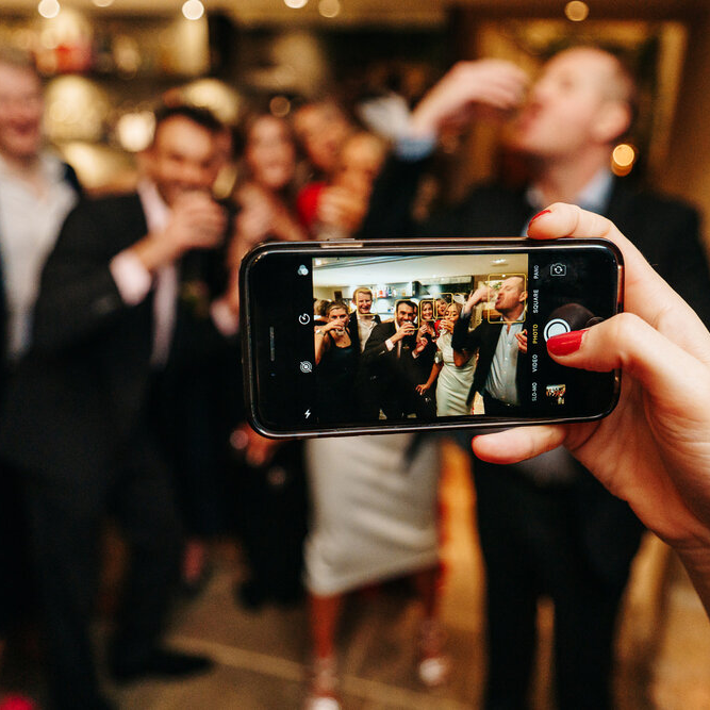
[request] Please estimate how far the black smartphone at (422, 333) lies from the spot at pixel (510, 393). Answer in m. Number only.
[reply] 0.041
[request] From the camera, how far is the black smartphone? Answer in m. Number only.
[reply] 0.242
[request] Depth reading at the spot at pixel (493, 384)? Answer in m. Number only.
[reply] 0.246
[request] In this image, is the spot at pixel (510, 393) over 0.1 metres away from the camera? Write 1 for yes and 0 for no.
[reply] 1
